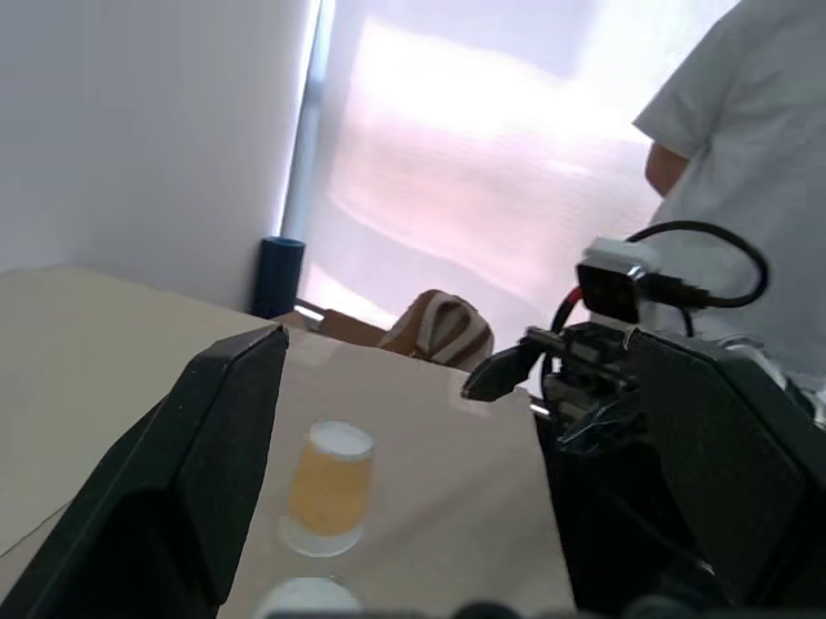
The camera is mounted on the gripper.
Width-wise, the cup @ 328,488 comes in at 2.3 inches.
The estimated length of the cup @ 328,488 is 3.9 inches.
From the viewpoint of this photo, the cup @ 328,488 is 14.8 inches away.
